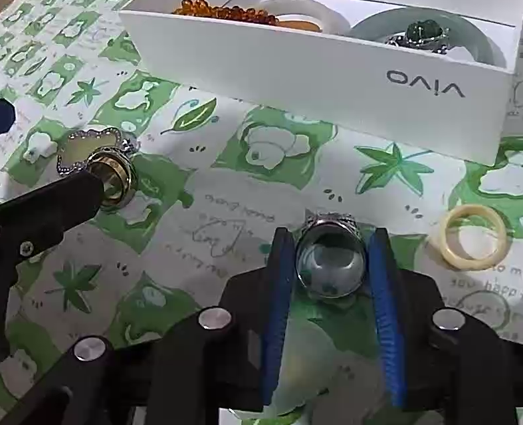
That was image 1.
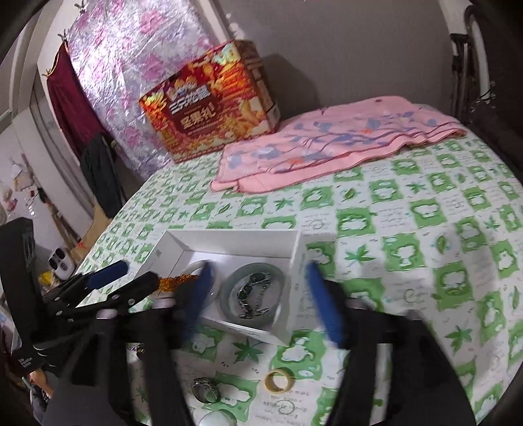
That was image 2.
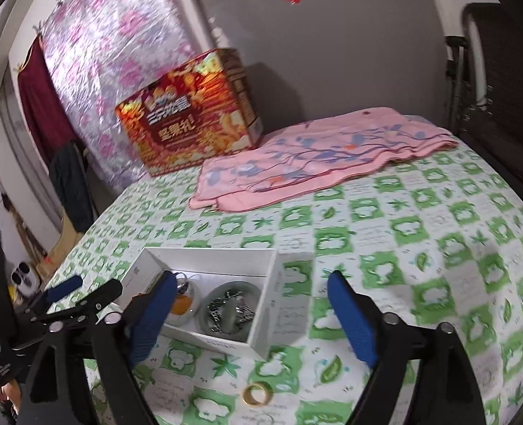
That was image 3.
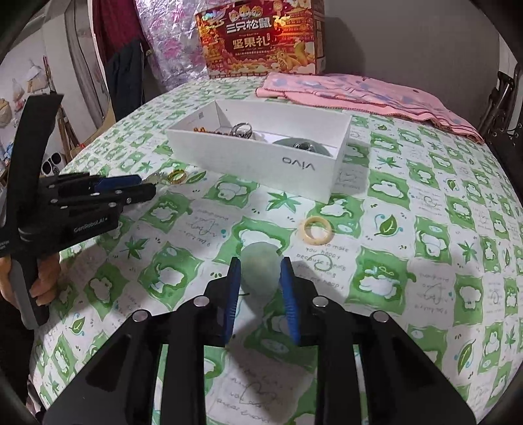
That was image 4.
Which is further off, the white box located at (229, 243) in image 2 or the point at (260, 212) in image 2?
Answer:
the point at (260, 212) in image 2
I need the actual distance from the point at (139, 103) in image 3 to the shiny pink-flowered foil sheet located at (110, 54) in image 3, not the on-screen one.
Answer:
339 mm
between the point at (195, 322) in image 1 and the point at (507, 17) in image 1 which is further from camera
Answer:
the point at (507, 17) in image 1
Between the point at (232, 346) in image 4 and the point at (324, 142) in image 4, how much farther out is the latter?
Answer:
119 mm
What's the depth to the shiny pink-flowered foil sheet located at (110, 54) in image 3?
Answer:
508 mm
